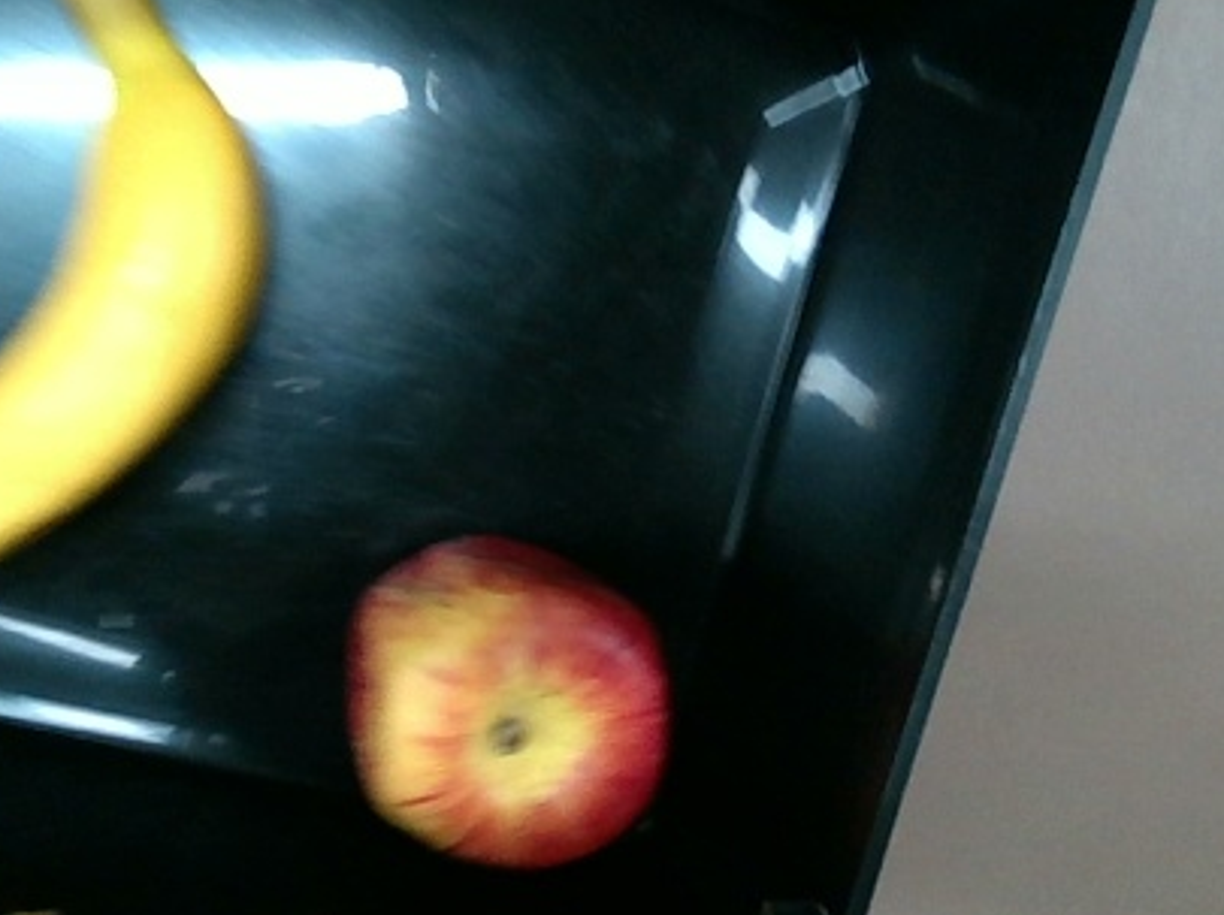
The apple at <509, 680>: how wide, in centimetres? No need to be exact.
7 centimetres
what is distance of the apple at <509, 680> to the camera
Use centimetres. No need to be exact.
24 centimetres
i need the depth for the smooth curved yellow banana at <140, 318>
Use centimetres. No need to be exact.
25 centimetres
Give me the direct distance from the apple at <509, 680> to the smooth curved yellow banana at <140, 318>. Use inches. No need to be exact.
4 inches
